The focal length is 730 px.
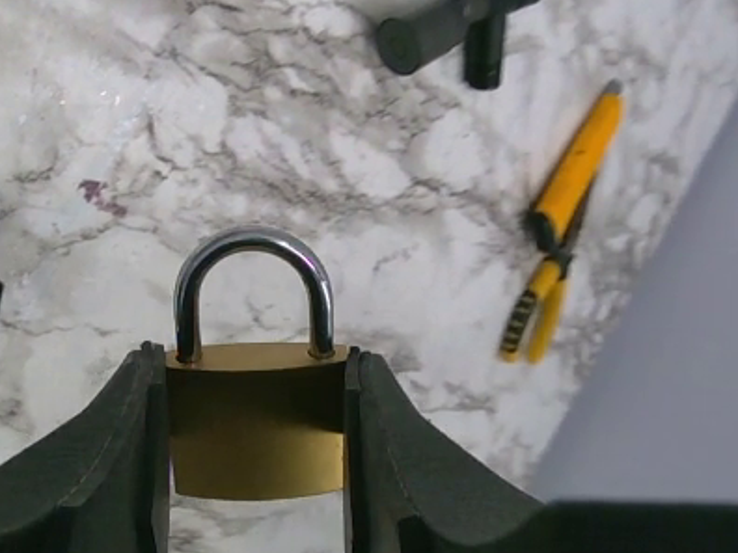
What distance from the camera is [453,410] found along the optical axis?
0.571m

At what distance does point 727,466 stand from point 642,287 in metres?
0.188

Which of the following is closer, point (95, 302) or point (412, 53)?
point (95, 302)

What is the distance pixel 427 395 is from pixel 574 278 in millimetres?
194

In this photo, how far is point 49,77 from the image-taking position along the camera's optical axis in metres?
0.249

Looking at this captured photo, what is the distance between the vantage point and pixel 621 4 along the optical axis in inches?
20.95

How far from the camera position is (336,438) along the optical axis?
0.467 ft

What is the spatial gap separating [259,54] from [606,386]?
571 millimetres

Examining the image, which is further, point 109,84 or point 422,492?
point 109,84

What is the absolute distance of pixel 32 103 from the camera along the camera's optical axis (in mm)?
248

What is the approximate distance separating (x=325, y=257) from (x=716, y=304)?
50.2 cm

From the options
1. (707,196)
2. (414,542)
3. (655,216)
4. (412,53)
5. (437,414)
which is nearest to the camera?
(414,542)

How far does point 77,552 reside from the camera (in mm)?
70

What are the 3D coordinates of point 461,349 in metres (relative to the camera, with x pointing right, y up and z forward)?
(0.066, -0.053, 0.543)

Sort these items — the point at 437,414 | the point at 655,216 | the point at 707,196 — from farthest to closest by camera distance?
1. the point at 707,196
2. the point at 655,216
3. the point at 437,414

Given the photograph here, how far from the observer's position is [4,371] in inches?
10.88

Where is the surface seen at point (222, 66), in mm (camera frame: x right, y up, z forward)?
(-61, 88, 301)

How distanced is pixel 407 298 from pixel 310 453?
0.328 m

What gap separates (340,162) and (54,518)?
32.0 cm

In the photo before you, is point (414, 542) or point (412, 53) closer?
point (414, 542)

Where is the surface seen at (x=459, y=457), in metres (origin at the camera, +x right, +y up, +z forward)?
(0.011, -0.023, 0.093)

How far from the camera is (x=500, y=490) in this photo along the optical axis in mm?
81

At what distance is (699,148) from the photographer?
752mm
